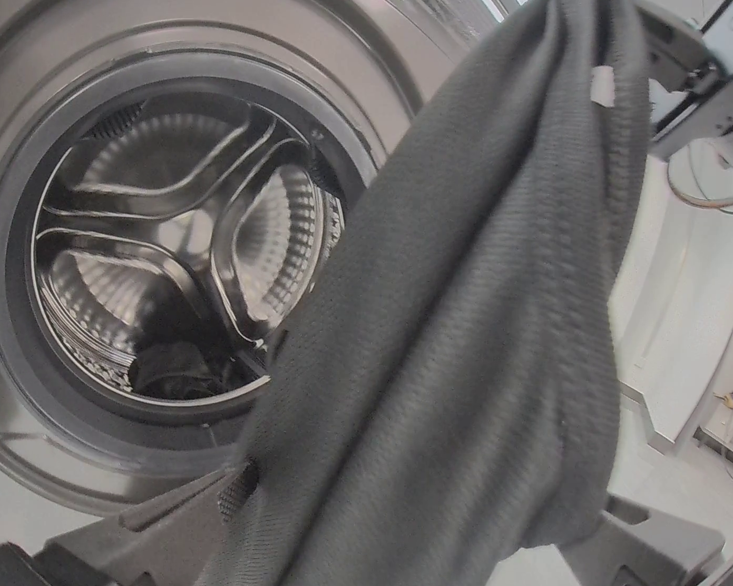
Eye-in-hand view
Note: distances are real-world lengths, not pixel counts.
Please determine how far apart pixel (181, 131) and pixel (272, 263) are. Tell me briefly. I get 27.1cm.
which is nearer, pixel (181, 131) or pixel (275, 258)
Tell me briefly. Pixel (181, 131) is nearer the lens.
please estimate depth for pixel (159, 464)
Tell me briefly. It's roughly 17.4cm from the lens.
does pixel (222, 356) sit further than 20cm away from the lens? Yep
